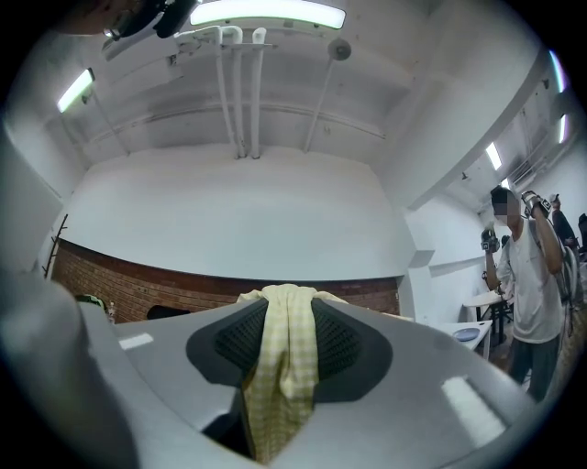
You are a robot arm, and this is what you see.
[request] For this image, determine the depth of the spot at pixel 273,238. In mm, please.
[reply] The camera is 1178 millimetres from the spot at pixel 273,238.
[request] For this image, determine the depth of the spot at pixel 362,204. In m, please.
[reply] Its depth is about 1.541 metres.
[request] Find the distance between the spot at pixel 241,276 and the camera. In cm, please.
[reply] Maybe 100.8 centimetres.
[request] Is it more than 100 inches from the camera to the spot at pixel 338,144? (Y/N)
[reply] N
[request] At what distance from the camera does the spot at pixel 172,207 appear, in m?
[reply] Roughly 1.121 metres.
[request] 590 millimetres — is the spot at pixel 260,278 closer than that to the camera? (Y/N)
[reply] N
